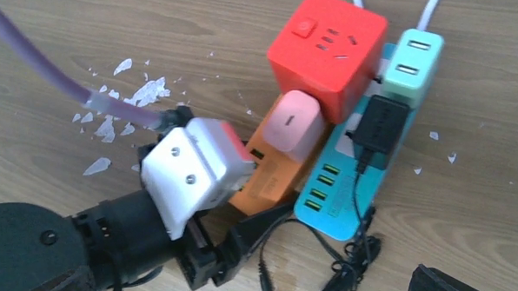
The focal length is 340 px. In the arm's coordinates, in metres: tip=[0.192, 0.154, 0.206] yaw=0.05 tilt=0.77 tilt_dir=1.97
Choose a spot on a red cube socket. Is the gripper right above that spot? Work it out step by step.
Red cube socket: pixel (328, 47)
Where the gripper would land: (329, 267)
Error right in the picture ≈ 0.018 m
Error up in the picture ≈ 0.142 m
Picture right, in the arm's axes = (cos(yaw), sin(yaw)) = (cos(0.05), sin(0.05)) = (0.999, 0.050)
Picture up, in the arm's axes = (-sin(yaw), cos(yaw)) = (-0.050, 0.999)
Move = error right * picture right + error up * picture up = 0.018 * (0.999, 0.050) + 0.142 * (-0.050, 0.999) = (0.011, 0.143) m
New position = tip + move = (0.192, 0.154) + (0.011, 0.143) = (0.203, 0.297) m
Distance to move = sqrt(0.011^2 + 0.143^2) = 0.143 m
Lined up (within 0.02 m)? 0.143 >= 0.02, so no
